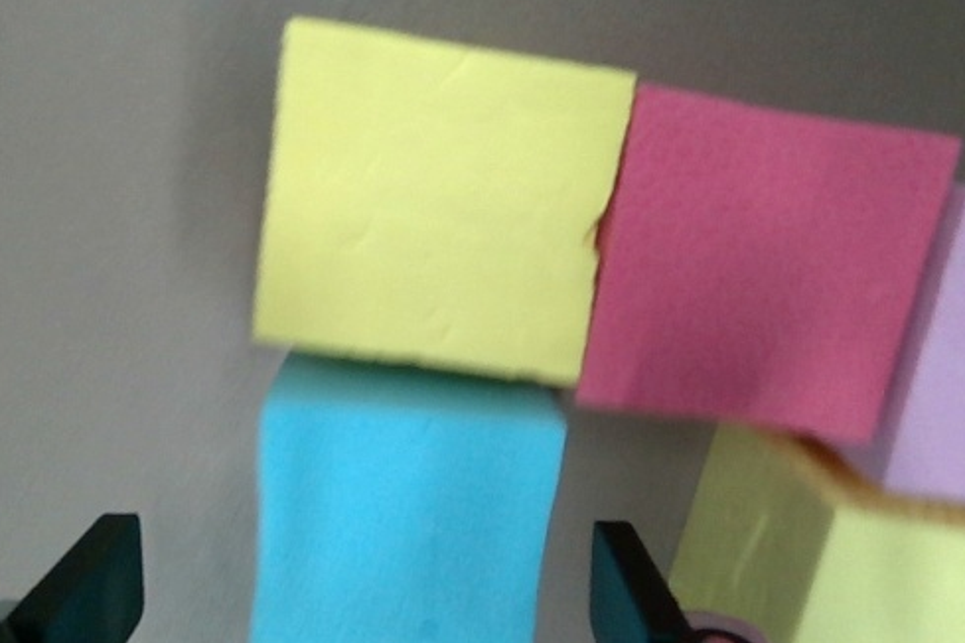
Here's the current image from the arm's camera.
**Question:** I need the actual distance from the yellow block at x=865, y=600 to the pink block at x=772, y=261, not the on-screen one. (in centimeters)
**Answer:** 7.6 cm

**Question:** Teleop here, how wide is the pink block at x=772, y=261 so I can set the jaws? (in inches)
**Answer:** 2.3 in

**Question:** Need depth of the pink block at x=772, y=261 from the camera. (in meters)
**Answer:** 0.140 m

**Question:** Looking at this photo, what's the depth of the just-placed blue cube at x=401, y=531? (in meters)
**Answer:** 0.148 m

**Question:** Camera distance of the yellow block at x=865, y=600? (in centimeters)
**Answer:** 15.5 cm

